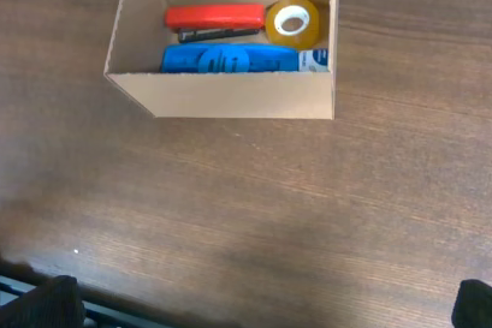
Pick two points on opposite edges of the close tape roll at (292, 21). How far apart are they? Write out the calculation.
Physical size ≈ 5.5 cm
Opposite edges: (266, 24), (319, 24)
Apparent size = 319 - 266 = 53 px
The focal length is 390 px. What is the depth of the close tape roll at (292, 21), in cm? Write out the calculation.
Distance = focal length * physical size / apparent size = 390 * 5.5 / 53 = 40.5 cm
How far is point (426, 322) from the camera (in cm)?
32.9
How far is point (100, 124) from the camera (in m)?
0.43
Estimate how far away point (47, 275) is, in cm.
39.6
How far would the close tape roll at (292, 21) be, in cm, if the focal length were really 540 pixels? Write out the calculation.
Distance = focal length * physical size / apparent size = 540 * 5.5 / 53 = 56.0 cm
